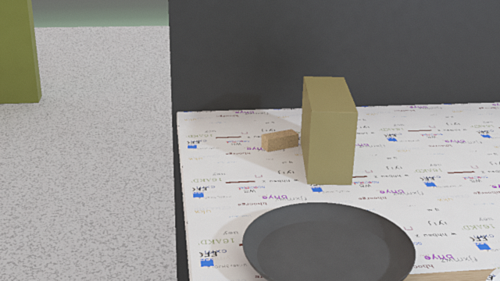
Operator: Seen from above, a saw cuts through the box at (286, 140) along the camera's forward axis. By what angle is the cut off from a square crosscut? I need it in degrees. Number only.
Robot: 26
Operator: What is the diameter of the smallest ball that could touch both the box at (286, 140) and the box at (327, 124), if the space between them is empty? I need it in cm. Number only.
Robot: 0.5
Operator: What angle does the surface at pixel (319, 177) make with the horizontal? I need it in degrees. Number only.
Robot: 90
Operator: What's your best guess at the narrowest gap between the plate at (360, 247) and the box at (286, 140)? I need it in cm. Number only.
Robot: 23.1
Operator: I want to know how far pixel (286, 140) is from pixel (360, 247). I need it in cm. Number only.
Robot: 33.6
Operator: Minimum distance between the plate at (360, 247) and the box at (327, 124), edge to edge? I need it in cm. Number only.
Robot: 10.4
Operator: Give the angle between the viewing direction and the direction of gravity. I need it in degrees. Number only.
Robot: 67
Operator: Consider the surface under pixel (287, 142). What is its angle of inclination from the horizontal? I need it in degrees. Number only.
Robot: 90
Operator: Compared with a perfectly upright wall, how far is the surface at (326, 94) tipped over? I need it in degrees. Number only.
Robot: 90
